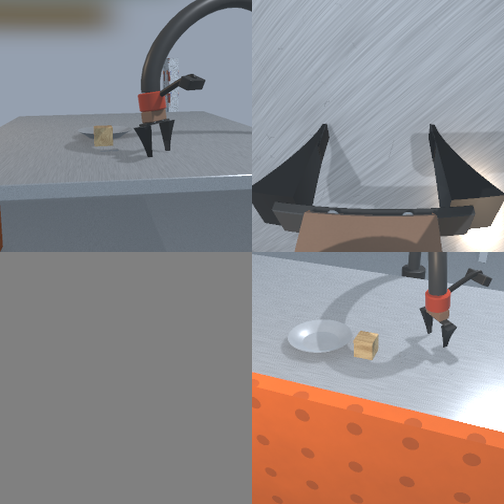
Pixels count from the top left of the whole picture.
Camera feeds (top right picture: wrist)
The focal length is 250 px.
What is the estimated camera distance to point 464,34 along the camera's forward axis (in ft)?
0.47

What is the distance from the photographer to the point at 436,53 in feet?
0.50

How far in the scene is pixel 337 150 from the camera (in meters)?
0.19

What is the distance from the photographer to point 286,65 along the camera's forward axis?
0.16m

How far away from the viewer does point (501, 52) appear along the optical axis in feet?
0.48

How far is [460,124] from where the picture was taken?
0.17 m

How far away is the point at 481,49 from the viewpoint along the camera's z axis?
0.15 m

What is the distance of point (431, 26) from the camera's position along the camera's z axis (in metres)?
0.14

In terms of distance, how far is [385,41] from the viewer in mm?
151
